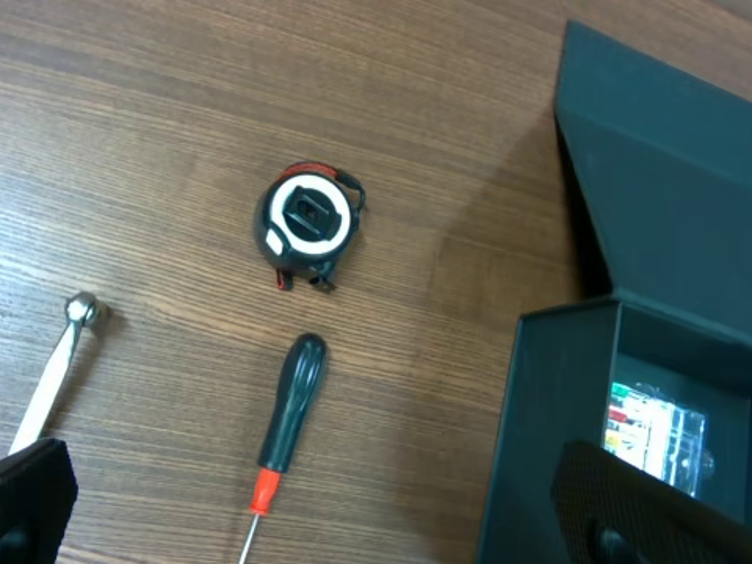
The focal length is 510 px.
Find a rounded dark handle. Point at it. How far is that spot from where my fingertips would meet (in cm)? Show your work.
Where the fingertips would meet: pixel (311, 463), depth ~ 9.5 cm
Rounded dark handle: pixel (304, 368), depth ~ 27.8 cm
Ahead = object depth - fingertip depth = 27.8 - 9.5 = 18.3 cm
Right of the fingertips ~ -0.6 cm
Down from the fingertips ~ 1.3 cm
Distance = sqrt(ahead**2 + right**2 + down**2) = sqrt(18.3**2 + (-0.6)**2 + 1.3**2) = 18.4 cm
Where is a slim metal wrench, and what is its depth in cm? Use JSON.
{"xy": [85, 307], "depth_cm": 24.4}
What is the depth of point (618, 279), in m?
0.265
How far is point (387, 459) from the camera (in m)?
0.300
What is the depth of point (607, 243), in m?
0.282
